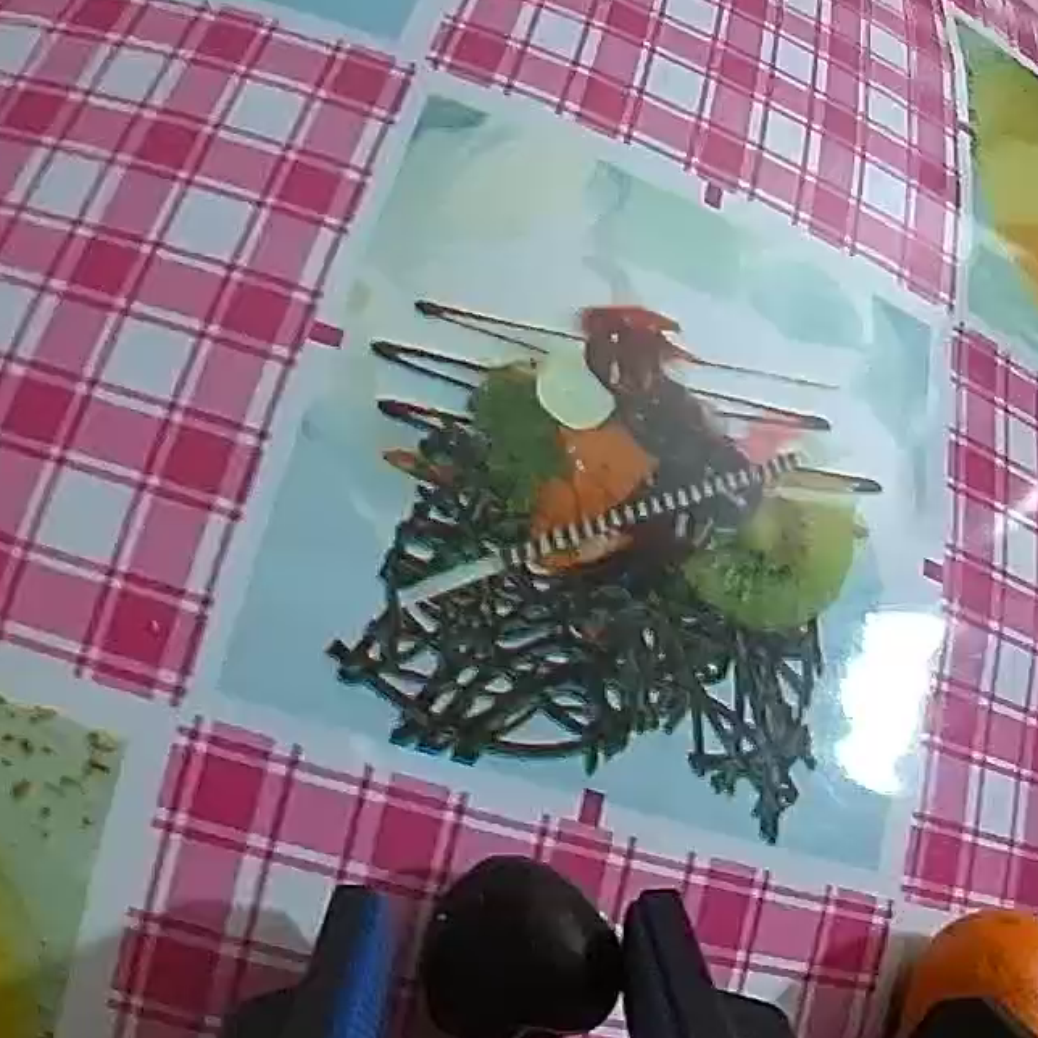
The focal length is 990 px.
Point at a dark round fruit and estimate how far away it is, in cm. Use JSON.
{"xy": [519, 963], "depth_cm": 11.9}
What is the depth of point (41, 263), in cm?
13.5
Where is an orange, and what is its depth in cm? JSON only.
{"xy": [1003, 954], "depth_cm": 13.4}
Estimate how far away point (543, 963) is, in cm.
11.9
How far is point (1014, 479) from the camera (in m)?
0.188
